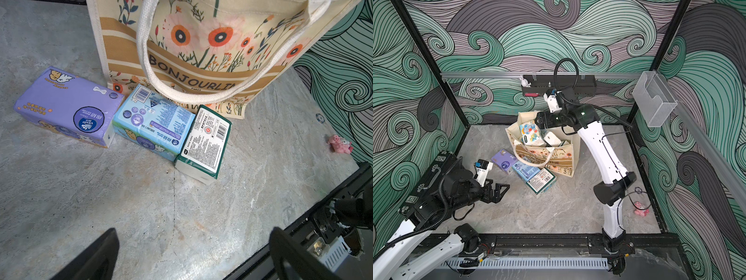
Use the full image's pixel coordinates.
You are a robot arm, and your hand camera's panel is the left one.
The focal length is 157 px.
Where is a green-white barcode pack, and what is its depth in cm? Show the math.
Location: (205, 143)
Edges: (187, 136), (223, 153)
Size in the image = √((223 − 187)² + (153 − 136)²) = 40 px
Physical size ≈ 8.2 cm
Distance from the camera = focal length × physical size / size in the image = 157 × 8.2 / 40 = 32.2 cm
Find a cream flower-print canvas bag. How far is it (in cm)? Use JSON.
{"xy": [215, 48], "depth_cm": 22.9}
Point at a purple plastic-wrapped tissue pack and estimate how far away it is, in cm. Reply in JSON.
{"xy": [67, 109], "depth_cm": 26.8}
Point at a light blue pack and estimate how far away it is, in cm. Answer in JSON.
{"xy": [152, 124], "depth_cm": 30.4}
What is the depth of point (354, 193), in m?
0.498
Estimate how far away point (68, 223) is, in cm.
25.9
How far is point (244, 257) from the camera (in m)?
0.325
